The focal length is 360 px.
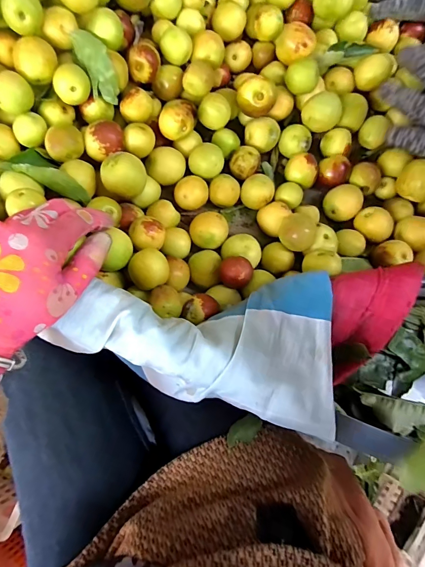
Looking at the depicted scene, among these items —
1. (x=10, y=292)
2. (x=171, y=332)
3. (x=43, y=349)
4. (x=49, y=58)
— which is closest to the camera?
(x=10, y=292)

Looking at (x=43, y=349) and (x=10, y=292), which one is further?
(x=43, y=349)

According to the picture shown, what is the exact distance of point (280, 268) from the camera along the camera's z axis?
0.360 metres

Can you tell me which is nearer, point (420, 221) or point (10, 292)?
point (10, 292)

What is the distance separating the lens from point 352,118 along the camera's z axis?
0.406 metres

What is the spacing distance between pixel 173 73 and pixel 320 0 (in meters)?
0.191

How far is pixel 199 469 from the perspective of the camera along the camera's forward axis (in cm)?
38.8

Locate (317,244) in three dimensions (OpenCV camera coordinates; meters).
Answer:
(0.103, -0.038, 0.359)

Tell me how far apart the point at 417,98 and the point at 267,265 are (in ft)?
0.706

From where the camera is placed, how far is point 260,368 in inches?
10.36

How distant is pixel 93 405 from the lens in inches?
14.80

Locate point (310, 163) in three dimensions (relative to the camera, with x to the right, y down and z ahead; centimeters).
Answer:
(10.3, -12.7, 38.4)

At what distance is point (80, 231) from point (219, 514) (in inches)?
11.30

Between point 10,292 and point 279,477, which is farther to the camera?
point 279,477

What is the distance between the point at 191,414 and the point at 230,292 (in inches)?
6.40

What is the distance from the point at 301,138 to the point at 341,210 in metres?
0.089

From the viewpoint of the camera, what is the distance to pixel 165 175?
0.365 m

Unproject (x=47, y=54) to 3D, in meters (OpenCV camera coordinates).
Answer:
(-0.148, -0.205, 0.309)

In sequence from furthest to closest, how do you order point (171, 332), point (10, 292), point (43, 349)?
1. point (43, 349)
2. point (171, 332)
3. point (10, 292)

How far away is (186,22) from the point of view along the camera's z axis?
37.2 cm

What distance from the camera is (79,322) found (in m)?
0.266

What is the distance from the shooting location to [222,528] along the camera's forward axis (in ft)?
1.077

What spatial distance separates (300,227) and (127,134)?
18.8cm
